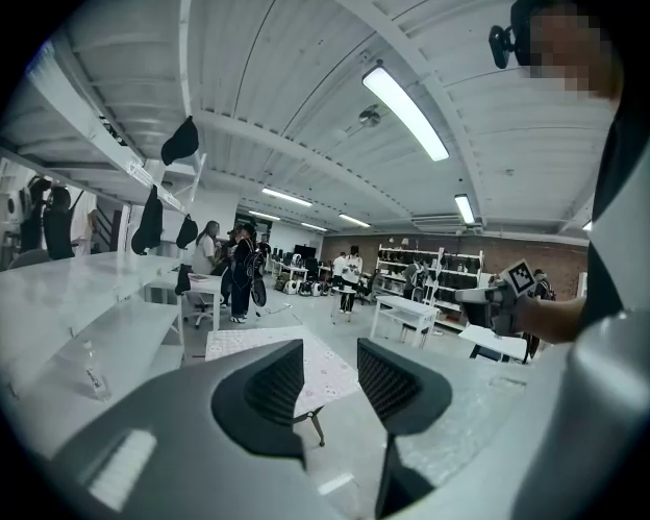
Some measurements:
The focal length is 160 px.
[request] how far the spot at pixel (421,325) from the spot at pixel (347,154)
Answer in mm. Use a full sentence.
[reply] The spot at pixel (421,325) and the spot at pixel (347,154) are 2590 millimeters apart.
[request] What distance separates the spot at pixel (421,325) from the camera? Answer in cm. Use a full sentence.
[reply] Measured from the camera, the spot at pixel (421,325) is 161.5 centimeters away.
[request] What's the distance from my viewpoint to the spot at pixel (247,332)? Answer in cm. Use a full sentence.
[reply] The estimated depth of the spot at pixel (247,332) from the camera is 93.2 centimeters.
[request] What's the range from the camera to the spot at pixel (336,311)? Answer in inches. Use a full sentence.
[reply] The spot at pixel (336,311) lies at roughly 132.8 inches from the camera.
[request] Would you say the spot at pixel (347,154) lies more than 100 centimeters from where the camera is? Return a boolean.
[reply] true
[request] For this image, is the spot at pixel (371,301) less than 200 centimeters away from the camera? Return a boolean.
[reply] false
